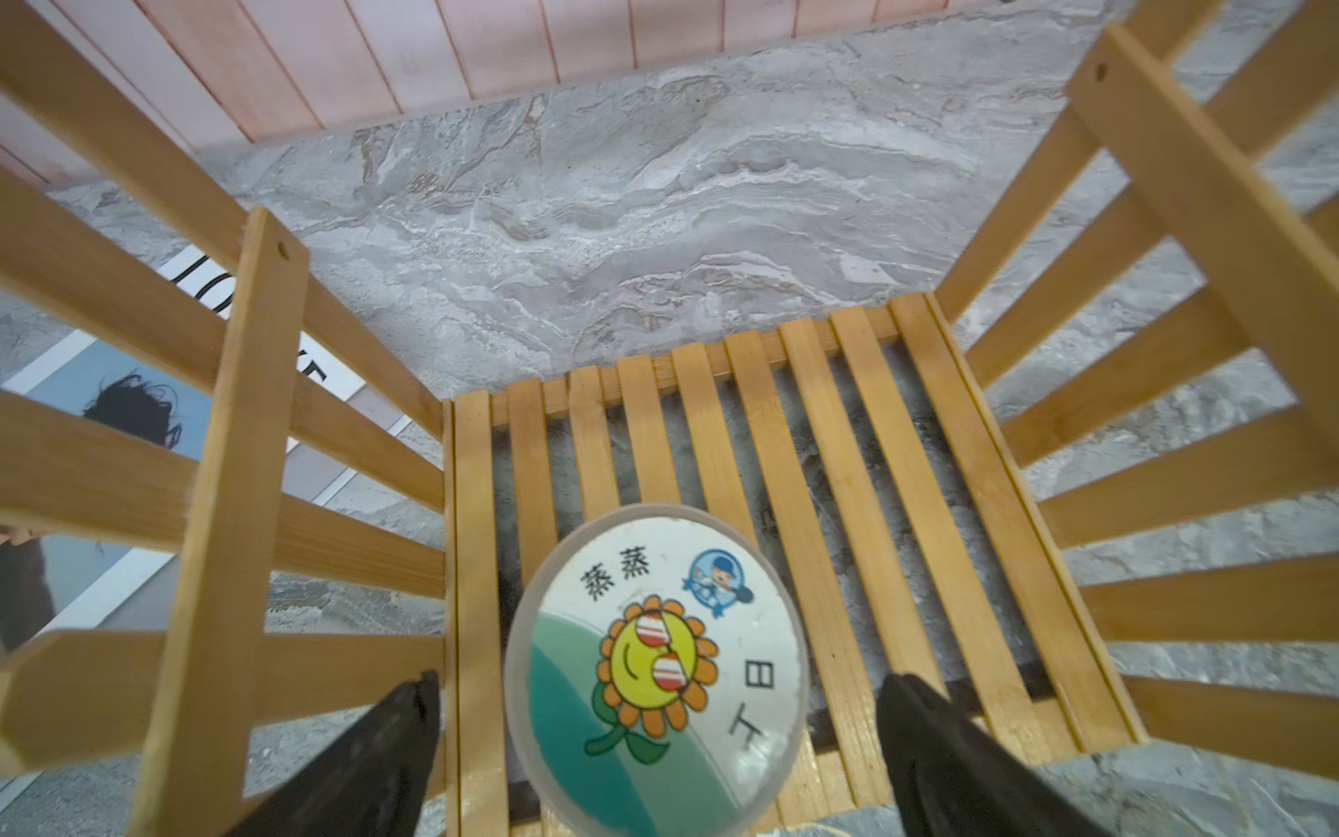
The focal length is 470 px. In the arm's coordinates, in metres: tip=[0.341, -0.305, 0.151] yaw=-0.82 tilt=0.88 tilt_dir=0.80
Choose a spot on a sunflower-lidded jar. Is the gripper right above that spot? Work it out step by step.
Sunflower-lidded jar: pixel (657, 664)
Spot straight below the gripper: (664, 682)
Gap right in the image ≈ -0.002 m
Gap up in the image ≈ 0.003 m
Image right, in the arm's axes = (cos(yaw), sin(yaw)) = (cos(-0.82), sin(-0.82)) = (0.682, -0.731)
Image up, in the arm's axes = (-sin(yaw), cos(yaw)) = (0.731, 0.682)
Move = gap right * image right + gap up * image up = -0.002 * (0.682, -0.731) + 0.003 * (0.731, 0.682) = (0.001, 0.004) m
Goal = tip + move = (0.341, -0.305) + (0.001, 0.004) = (0.342, -0.301) m
Length of the move = sqrt(0.001^2 + 0.004^2) = 0.004 m
Lined up (within 0.02 m)? 0.004 < 0.02, so yes
